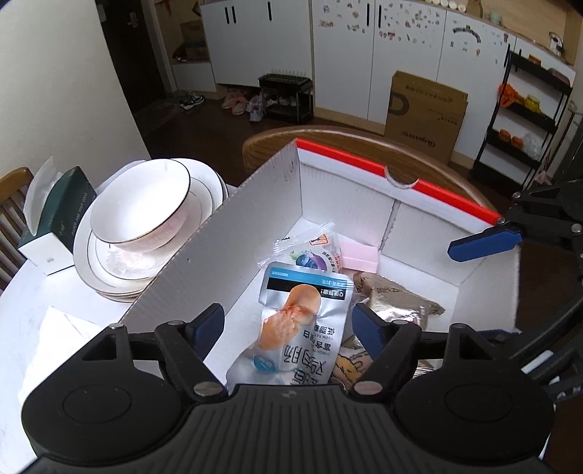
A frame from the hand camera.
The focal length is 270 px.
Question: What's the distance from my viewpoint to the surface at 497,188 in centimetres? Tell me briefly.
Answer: Roughly 136.2 cm from the viewpoint.

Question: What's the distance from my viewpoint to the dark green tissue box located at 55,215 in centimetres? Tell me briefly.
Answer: Roughly 26.1 cm from the viewpoint.

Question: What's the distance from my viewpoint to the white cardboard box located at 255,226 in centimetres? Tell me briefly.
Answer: Roughly 24.1 cm from the viewpoint.

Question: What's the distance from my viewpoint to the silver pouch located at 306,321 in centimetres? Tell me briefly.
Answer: Roughly 18.9 cm from the viewpoint.

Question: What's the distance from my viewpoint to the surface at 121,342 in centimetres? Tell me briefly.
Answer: Roughly 7.5 cm from the viewpoint.

